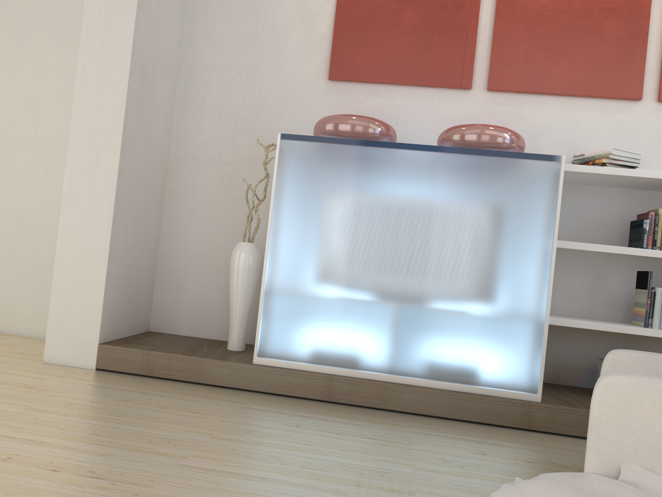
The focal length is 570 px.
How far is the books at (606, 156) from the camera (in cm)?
364.5
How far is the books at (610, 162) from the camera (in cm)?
362.6
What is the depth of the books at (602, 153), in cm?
364.6
